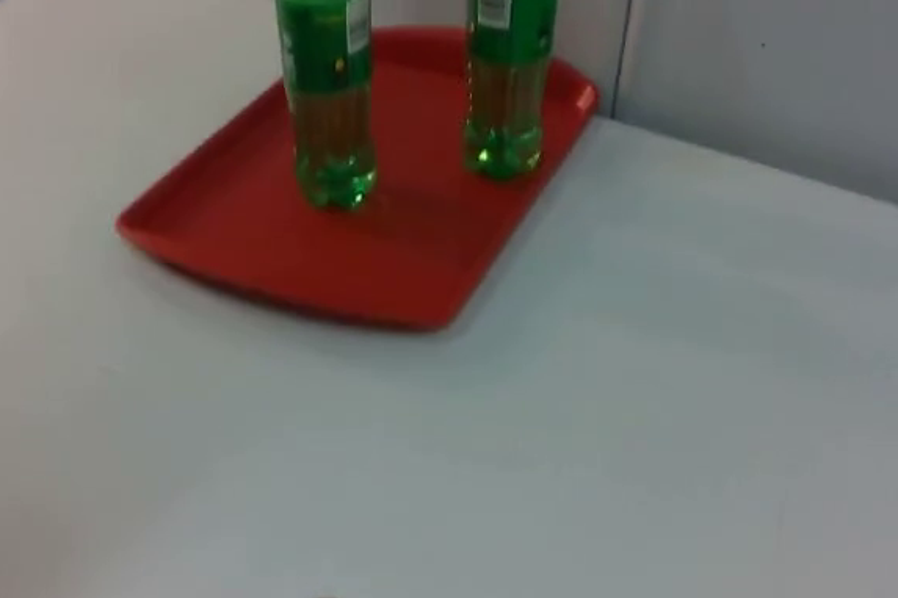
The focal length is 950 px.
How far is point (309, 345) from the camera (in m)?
0.597
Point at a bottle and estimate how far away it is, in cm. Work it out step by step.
Location: (325, 35)
Edges: (290, 104), (368, 102)
Apparent span = sqrt((368 - 290)**2 + (104 - 102)**2) = 78 px
Physical span ~ 5.3 cm
Depth = focal length * physical span / apparent span = 950 * 5.3 / 78 = 64.6 cm
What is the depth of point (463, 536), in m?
0.492
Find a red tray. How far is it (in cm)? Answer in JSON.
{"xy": [401, 262], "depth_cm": 65.2}
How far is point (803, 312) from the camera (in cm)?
61.2
